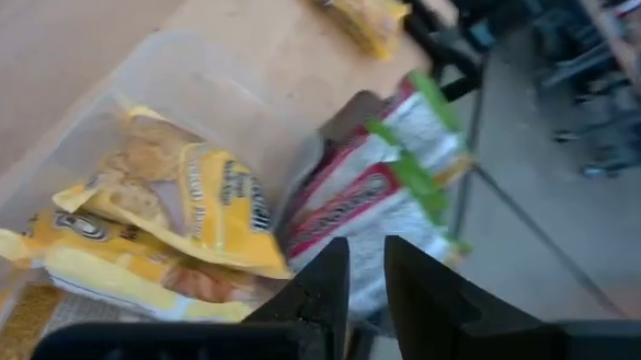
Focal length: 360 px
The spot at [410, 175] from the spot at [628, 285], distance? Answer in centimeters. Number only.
407.3
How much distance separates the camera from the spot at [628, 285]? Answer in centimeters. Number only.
310.7
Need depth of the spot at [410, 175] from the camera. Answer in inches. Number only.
10.1
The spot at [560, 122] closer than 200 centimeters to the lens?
No
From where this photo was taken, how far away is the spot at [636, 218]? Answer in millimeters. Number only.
3748
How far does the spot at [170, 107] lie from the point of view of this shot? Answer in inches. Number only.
11.9
